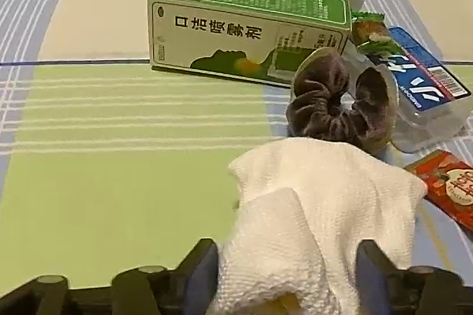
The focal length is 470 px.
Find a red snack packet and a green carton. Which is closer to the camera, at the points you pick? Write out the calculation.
Red snack packet: pixel (470, 194), depth ~ 22.8 cm
Green carton: pixel (240, 35), depth ~ 25.9 cm
Depths: 22.8 < 25.9
Closer to the camera: red snack packet
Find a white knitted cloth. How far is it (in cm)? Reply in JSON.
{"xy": [321, 228], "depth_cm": 16.3}
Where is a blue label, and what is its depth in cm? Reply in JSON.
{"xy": [426, 97], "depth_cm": 25.6}
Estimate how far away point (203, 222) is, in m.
0.213
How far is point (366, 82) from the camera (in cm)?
23.6
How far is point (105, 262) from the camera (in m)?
0.189
